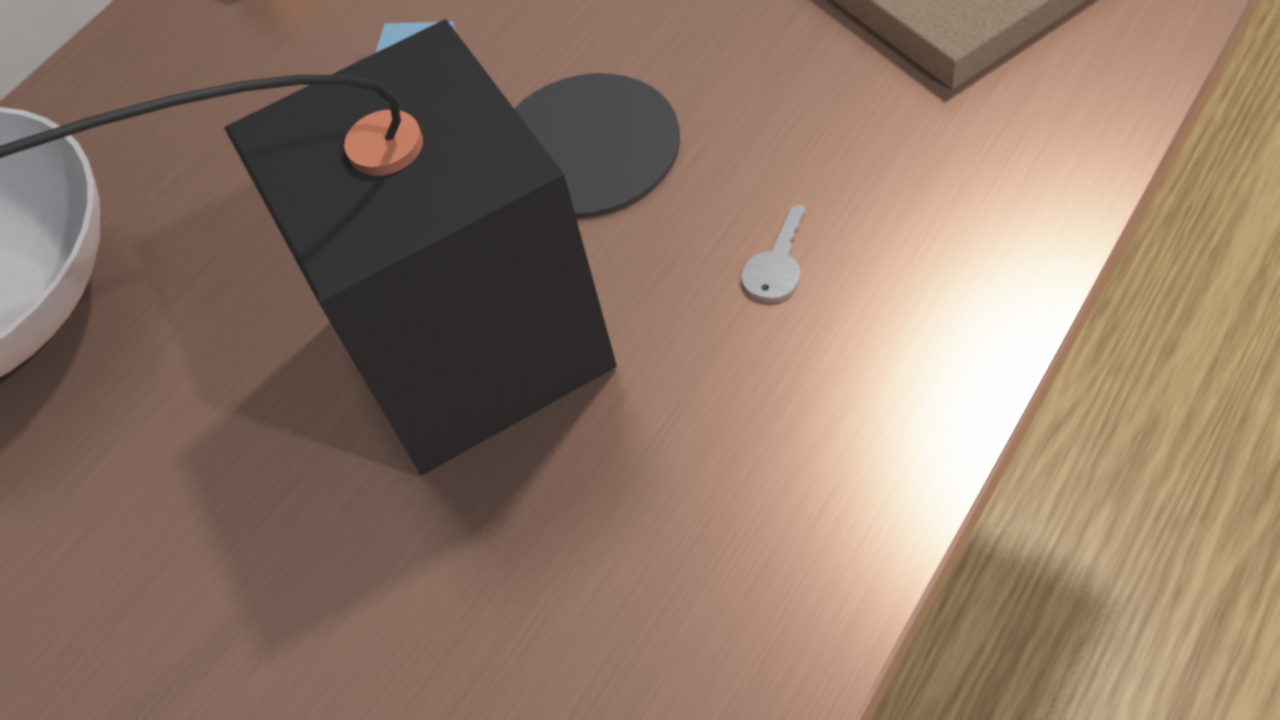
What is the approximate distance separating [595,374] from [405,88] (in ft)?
0.514

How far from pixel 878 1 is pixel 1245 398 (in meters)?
0.801

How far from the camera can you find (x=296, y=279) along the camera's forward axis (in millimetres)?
650

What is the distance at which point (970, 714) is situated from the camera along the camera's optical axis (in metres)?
1.138

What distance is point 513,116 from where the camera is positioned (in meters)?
0.498

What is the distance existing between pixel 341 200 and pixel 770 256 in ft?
0.718

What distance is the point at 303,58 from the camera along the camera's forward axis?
2.439 feet

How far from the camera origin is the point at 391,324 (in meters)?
0.490

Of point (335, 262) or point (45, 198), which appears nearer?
point (335, 262)

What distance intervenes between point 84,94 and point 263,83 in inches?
15.54

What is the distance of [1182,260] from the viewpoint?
137.2 cm

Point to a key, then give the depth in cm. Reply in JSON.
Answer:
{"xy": [775, 265], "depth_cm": 60.9}

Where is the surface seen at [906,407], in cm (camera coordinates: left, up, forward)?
(-11.8, -2.1, 56.1)

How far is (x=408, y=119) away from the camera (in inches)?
19.60

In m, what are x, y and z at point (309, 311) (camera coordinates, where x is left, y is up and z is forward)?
(0.167, 0.024, 0.638)

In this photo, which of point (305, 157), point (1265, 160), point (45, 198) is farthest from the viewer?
point (1265, 160)

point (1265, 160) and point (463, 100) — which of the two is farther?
point (1265, 160)

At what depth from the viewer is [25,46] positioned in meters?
1.105
